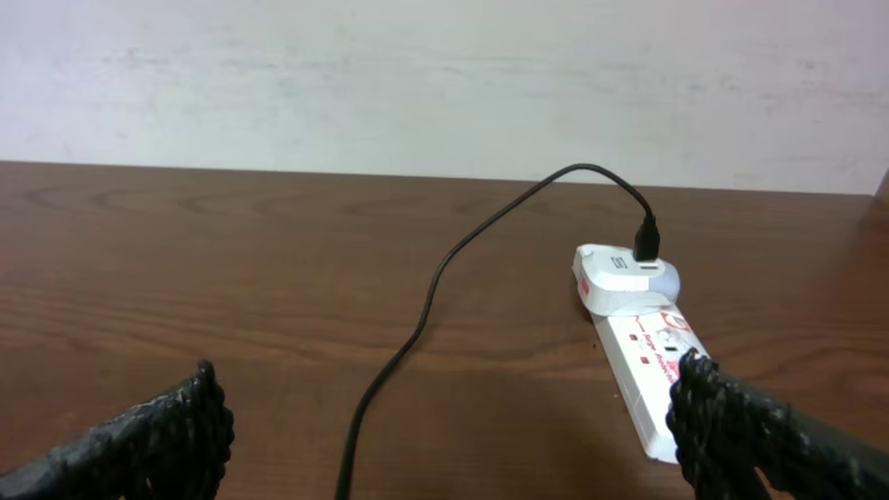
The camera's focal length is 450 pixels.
| hand lateral shift for the strip at <642, 346> | right 13.6 cm |
| fingertip approach offset of the strip at <642, 346> | 17.8 cm |
